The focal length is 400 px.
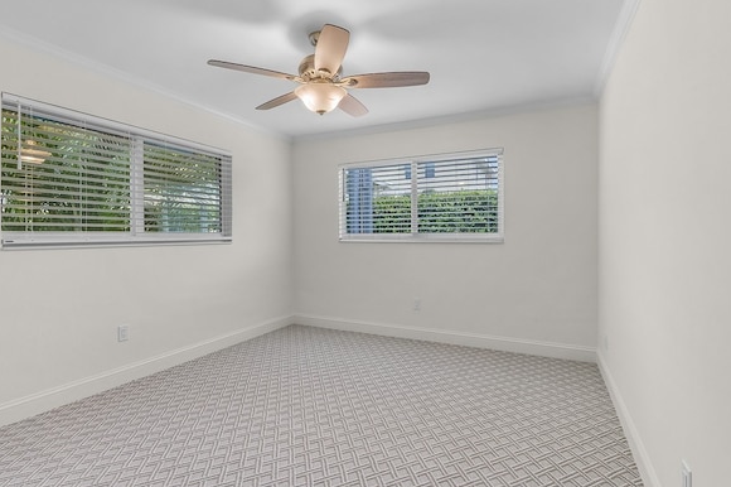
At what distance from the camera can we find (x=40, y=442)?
2.16m

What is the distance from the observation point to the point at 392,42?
2498mm

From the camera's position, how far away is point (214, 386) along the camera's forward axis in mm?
2965

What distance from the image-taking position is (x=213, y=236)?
389 centimetres

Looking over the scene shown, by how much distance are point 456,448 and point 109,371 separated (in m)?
2.51

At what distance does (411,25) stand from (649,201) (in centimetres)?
155

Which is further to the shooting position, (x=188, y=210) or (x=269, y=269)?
(x=269, y=269)

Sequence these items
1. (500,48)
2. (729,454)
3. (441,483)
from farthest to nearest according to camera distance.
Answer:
(500,48) > (441,483) > (729,454)

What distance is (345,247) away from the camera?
183 inches

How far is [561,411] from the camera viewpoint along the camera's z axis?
2590mm

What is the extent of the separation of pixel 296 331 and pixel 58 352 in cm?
238

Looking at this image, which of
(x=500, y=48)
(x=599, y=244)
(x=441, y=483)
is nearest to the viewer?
(x=441, y=483)

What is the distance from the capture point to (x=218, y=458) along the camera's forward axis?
6.64 ft

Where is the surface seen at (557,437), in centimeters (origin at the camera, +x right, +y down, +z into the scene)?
(107, 108, 227)

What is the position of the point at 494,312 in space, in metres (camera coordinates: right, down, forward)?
(1.26, 0.67, 3.95)

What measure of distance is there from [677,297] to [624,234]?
100 cm

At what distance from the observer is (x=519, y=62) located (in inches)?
112

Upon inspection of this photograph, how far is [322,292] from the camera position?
4.81 metres

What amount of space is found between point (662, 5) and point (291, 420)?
275cm

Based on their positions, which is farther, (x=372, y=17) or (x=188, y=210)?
(x=188, y=210)

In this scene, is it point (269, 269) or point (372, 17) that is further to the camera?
point (269, 269)

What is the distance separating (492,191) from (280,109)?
7.27ft

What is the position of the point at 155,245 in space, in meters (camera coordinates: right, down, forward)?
(-1.76, 0.02, 3.29)
